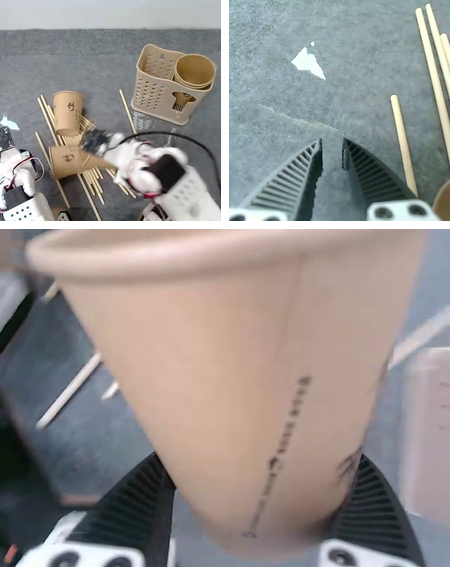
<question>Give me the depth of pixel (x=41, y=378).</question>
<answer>~21.4 centimeters.</answer>
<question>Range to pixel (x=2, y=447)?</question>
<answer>~21.3 centimeters.</answer>
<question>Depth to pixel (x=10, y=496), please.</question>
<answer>~21.9 centimeters.</answer>
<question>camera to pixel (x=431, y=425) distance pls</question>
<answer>~26.6 centimeters.</answer>
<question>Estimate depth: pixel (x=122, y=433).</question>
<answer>~22.7 centimeters.</answer>
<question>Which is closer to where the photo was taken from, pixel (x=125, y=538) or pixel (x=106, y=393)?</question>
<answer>Pixel (x=125, y=538).</answer>
